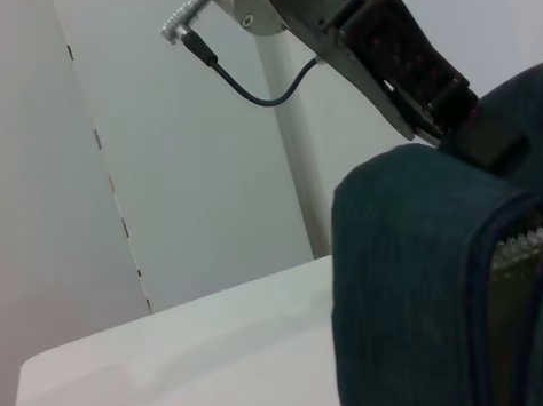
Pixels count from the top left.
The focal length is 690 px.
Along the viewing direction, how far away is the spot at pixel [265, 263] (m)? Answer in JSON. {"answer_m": 1.63}
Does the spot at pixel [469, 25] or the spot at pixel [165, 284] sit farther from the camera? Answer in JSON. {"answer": "spot at pixel [165, 284]"}
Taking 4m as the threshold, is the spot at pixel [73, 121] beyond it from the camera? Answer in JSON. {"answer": false}
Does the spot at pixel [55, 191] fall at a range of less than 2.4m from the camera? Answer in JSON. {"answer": true}
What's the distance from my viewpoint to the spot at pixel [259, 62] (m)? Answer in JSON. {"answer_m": 1.54}
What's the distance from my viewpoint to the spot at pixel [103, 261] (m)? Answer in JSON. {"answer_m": 1.59}
